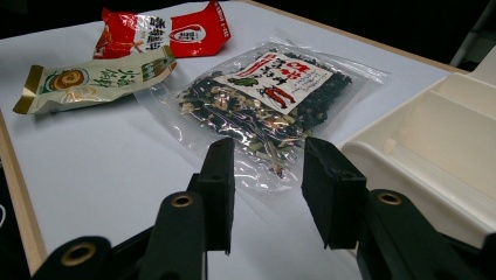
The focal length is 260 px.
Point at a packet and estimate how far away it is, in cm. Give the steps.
Pixel: (195, 33)
Endpoints: (100, 36), (227, 26)
Size in pixels = √((227 - 100)² + (36 - 26)²) = 127 px
Real size ≈ 20.1 cm
Depth = focal length × real size / size in pixels = 260 × 20.1 / 127 = 41.1 cm
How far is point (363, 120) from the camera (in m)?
0.29
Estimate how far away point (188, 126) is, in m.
0.26
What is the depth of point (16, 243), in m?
0.18
